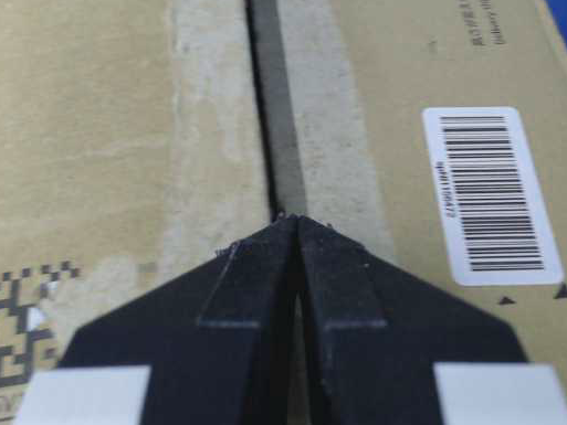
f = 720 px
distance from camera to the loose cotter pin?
This image doesn't seem to have a loose cotter pin in it.
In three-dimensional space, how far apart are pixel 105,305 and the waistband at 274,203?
I don't see any waistband in this image.
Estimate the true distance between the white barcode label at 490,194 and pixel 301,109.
They're about 0.052 metres apart.
